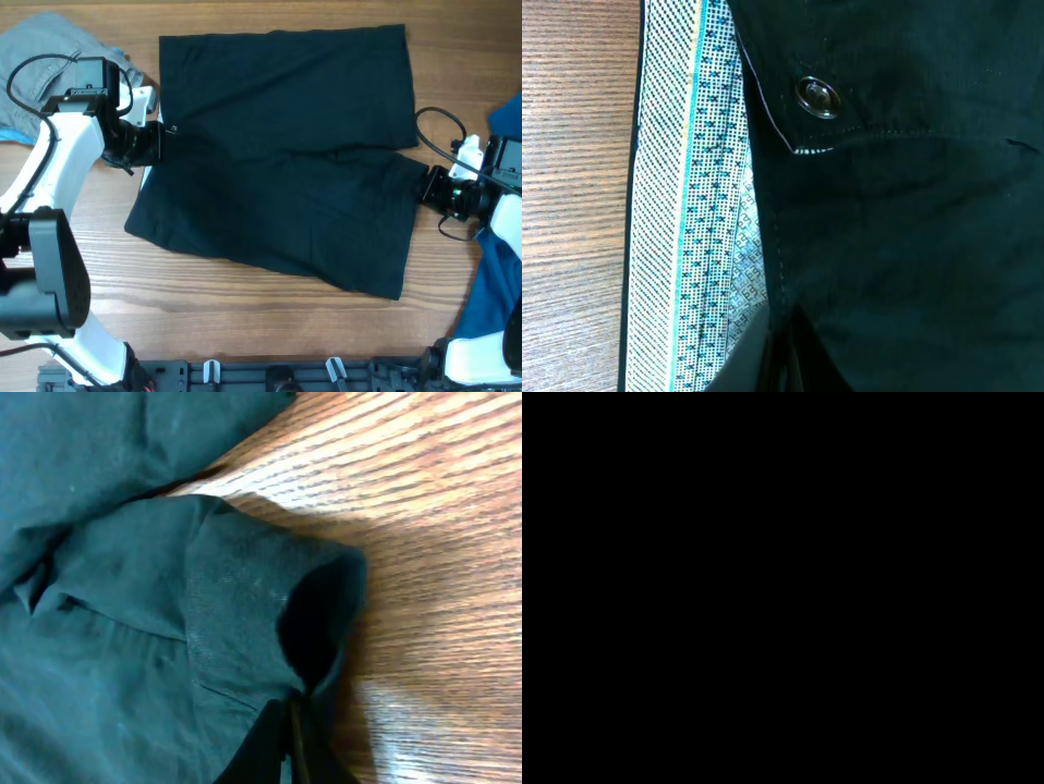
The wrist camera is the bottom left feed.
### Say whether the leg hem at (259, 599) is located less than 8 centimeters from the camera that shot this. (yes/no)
No.

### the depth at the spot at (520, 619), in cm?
8.2 centimeters.

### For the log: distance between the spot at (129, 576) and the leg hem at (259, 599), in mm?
64 millimeters.

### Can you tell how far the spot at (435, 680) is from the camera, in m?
0.094 meters.

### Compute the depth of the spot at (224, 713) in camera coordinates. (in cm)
12.6 centimeters.

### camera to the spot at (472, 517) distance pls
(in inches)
3.4 inches.

